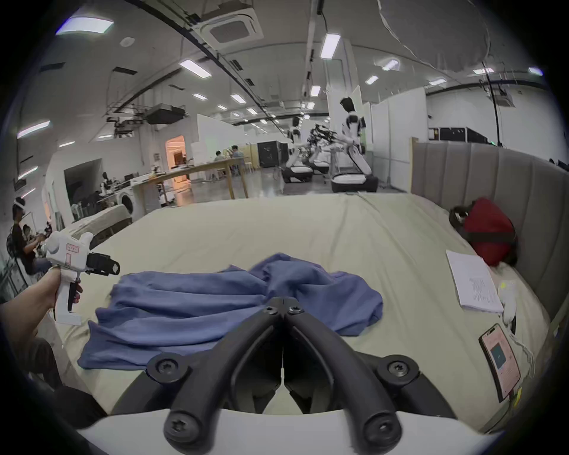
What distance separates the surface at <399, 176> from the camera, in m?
2.446 metres

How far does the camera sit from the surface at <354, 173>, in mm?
2313 millimetres

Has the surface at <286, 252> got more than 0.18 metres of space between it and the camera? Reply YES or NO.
YES

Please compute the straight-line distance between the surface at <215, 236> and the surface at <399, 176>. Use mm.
3107 millimetres

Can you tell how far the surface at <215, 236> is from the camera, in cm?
59.1 centimetres

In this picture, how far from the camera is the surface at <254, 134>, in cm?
765.0 centimetres

